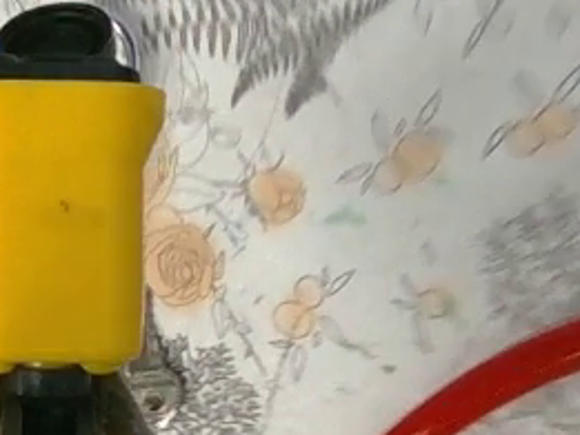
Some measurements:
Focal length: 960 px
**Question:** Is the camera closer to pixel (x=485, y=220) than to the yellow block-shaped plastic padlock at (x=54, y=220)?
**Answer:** No.

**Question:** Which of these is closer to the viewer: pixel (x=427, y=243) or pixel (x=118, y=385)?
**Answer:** For pixel (x=427, y=243) versus pixel (x=118, y=385), closer to the camera is pixel (x=118, y=385).

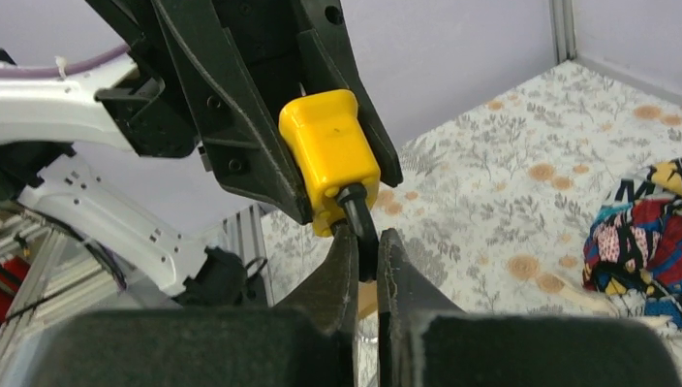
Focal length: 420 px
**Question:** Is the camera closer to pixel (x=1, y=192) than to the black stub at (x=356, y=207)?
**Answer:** No.

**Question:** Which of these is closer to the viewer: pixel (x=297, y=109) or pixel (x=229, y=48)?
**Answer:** For pixel (x=297, y=109) versus pixel (x=229, y=48), closer to the camera is pixel (x=297, y=109).

